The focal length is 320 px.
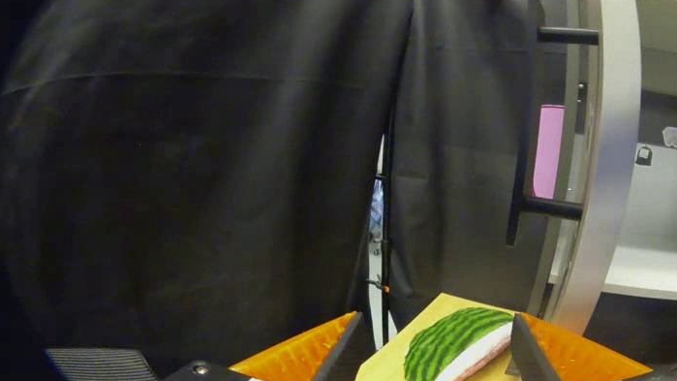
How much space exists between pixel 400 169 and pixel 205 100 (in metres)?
0.487

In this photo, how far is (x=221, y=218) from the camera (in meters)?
0.458

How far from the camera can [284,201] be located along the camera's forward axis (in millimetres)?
534

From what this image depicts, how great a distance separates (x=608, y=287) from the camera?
238 millimetres

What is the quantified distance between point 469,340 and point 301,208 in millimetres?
391

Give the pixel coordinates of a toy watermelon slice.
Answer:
[457,345]

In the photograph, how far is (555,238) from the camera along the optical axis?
291 millimetres

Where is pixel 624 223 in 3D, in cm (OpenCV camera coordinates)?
(51.4, 7.7, 38.6)

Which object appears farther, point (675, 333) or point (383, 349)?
point (383, 349)

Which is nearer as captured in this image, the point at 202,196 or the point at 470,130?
the point at 202,196

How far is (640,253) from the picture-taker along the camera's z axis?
0.294 meters

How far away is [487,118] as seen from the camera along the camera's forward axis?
0.625 m

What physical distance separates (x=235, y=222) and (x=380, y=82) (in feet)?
1.482

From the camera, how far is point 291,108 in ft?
1.681

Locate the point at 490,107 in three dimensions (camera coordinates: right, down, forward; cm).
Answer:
(33.5, -22.0, 61.7)

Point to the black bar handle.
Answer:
(530, 123)

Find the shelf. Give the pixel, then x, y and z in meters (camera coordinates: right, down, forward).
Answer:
(676, 272), at (0.436, 0.140, 0.212)

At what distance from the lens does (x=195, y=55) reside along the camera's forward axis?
0.379 m

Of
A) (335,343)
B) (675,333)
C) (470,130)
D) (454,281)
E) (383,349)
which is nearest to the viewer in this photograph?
(335,343)

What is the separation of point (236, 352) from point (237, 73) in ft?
1.721
